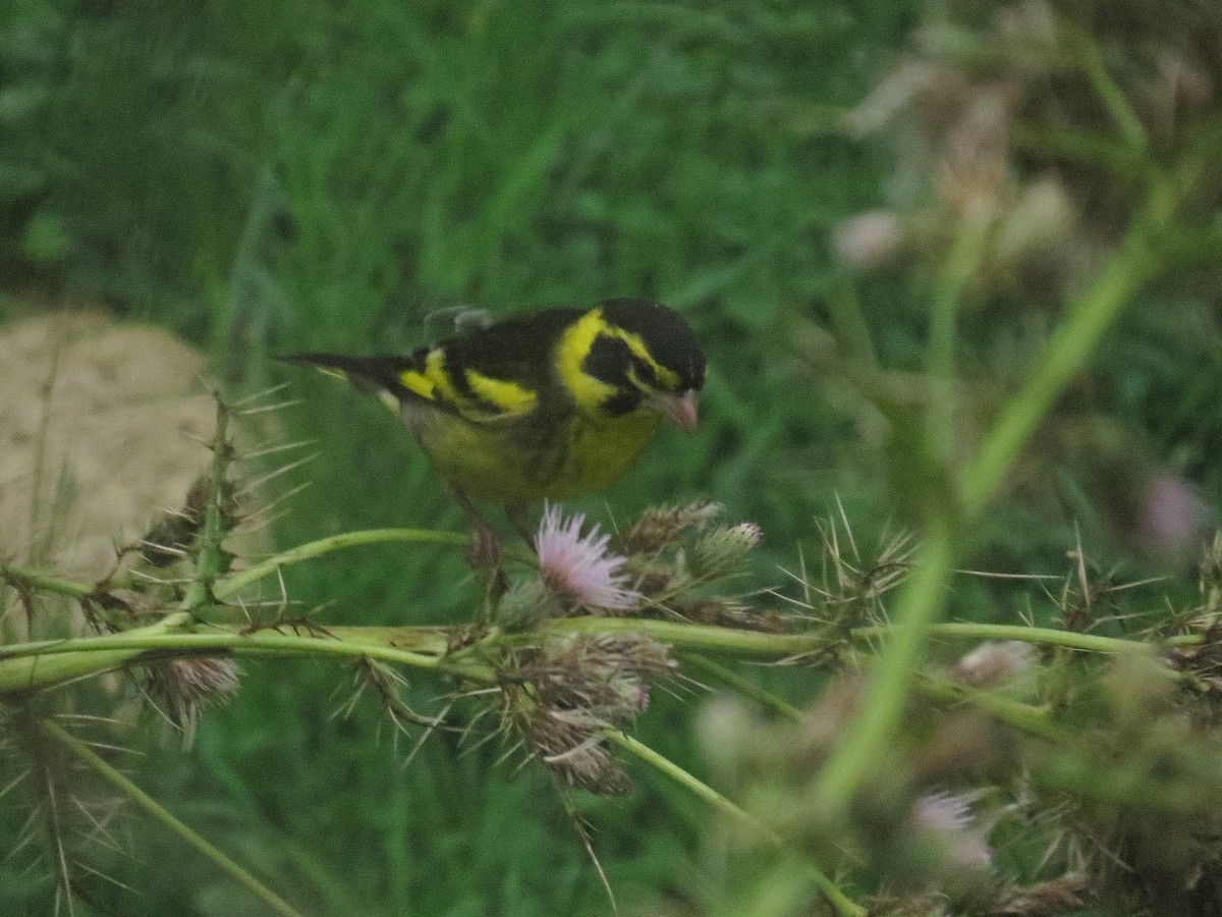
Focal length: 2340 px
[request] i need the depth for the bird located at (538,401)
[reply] 0.603 meters.
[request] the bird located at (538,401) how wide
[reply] 0.056 meters.
